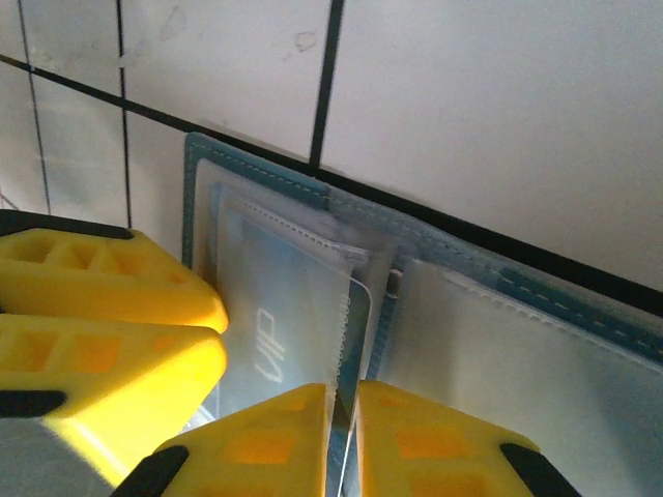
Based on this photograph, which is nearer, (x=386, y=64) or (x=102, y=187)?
(x=386, y=64)

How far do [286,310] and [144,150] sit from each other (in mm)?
96

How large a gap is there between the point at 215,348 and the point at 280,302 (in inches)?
0.84

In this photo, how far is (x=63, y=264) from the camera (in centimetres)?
11.0

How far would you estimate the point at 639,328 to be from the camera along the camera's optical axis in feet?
0.210

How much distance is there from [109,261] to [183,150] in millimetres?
44

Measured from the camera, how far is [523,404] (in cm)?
7.7

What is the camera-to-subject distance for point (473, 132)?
7.7 cm

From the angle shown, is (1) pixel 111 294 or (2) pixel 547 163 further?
(1) pixel 111 294

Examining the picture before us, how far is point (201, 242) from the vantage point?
129 millimetres

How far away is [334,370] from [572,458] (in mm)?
50

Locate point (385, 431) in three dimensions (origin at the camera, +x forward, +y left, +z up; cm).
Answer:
(6.8, -0.9, -3.0)

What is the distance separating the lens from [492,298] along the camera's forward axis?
7.6cm

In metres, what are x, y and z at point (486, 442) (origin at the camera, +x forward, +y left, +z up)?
(0.063, -0.024, -0.029)

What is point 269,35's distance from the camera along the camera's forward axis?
103mm

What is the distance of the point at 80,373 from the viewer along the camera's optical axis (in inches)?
3.36

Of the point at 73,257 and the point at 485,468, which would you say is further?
the point at 73,257
